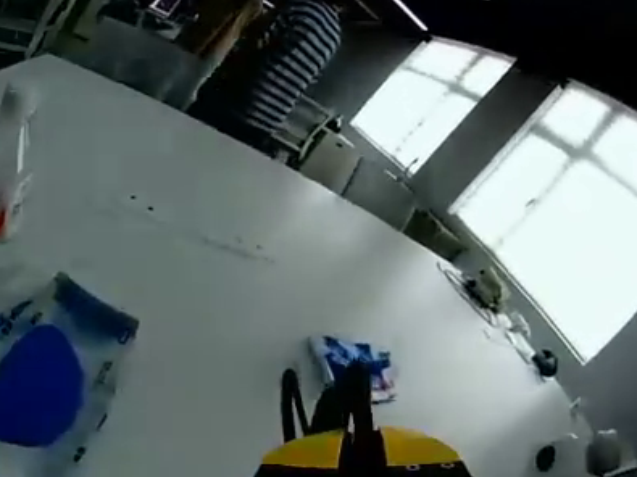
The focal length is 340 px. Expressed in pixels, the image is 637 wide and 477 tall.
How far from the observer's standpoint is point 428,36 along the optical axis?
4076mm

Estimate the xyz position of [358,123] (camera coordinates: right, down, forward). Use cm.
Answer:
(51.9, -160.3, 450.0)

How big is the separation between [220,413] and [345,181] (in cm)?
355.4

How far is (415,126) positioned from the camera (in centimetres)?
362.8

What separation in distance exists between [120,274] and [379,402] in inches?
14.72

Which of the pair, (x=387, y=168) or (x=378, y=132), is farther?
(x=378, y=132)

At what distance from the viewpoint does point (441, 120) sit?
3374 mm

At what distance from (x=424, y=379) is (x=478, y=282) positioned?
1.087 meters

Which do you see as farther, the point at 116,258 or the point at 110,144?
the point at 110,144

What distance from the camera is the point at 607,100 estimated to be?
1948 mm

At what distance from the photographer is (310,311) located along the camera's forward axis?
51.8 centimetres

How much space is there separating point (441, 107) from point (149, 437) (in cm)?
391.7

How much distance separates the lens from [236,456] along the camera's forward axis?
0.245m

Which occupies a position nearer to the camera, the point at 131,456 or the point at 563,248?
the point at 131,456

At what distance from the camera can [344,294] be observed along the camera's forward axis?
0.640m

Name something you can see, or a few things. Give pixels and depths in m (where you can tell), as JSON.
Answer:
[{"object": "flat blue-and-white packet", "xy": [33, 389]}, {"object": "striped shirt", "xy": [281, 58], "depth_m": 1.271}, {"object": "small blue-and-white wrapper", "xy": [341, 352]}, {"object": "round white table", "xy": [208, 302], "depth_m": 0.393}]

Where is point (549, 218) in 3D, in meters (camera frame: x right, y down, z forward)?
(1.722, -0.202, 2.142)

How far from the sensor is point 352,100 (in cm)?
481.0
